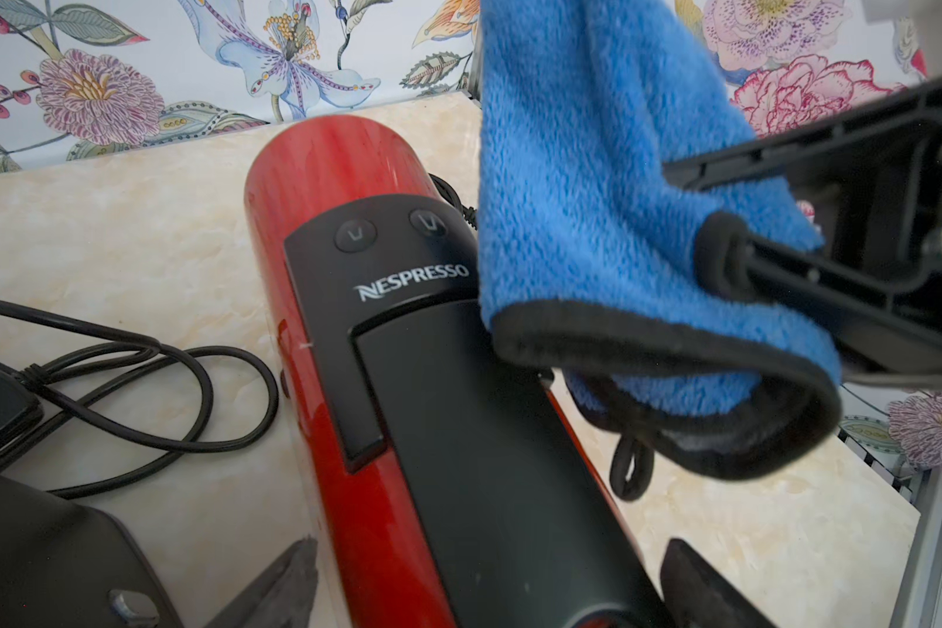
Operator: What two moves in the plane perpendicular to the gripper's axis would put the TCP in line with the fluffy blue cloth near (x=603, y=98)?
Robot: Right: 3.1 cm; up: 9.5 cm
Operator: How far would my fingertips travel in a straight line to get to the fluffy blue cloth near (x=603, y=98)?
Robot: About 11.7 cm
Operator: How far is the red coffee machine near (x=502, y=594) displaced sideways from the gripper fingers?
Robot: Right: 0.2 cm
